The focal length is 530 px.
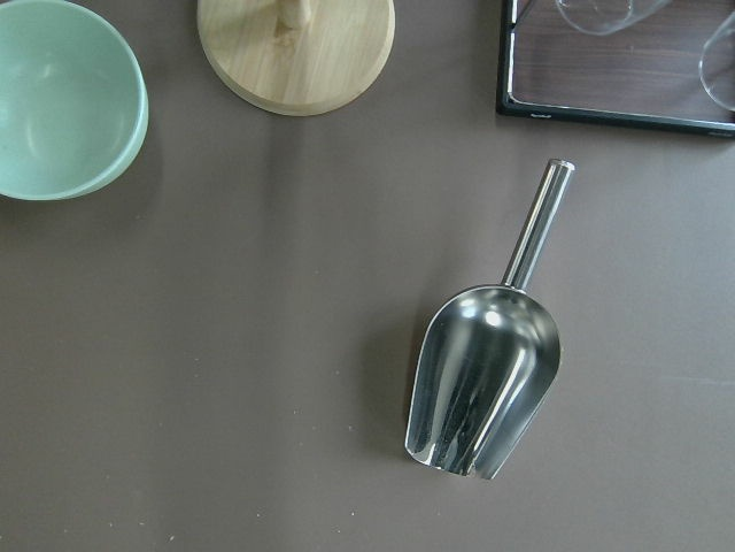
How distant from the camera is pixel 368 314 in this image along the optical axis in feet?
1.32

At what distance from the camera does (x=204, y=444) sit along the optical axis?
39.2 cm

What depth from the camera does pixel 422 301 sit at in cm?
40.6

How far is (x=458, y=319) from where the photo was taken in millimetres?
375

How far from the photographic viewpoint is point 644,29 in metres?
0.42

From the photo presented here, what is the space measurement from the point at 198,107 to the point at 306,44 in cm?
9.5

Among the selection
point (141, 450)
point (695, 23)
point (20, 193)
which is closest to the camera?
point (20, 193)

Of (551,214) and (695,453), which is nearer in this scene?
(551,214)

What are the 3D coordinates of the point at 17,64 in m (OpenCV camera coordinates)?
(-0.246, -0.146, 0.369)

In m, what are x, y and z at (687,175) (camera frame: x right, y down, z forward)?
(0.253, -0.079, 0.422)

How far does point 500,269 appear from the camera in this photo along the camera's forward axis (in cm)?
41.0

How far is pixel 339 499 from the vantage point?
395mm

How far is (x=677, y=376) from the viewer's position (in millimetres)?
413

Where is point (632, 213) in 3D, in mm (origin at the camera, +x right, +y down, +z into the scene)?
(207, -48, 418)

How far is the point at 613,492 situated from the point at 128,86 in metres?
0.46

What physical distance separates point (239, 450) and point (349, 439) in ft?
0.27

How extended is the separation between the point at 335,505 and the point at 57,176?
31.3 cm

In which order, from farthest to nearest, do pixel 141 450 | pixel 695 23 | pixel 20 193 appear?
pixel 695 23 > pixel 141 450 > pixel 20 193

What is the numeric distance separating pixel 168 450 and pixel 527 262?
292 millimetres

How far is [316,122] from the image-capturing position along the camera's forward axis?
1.343 ft

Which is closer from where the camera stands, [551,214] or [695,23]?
[551,214]

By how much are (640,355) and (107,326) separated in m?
0.41
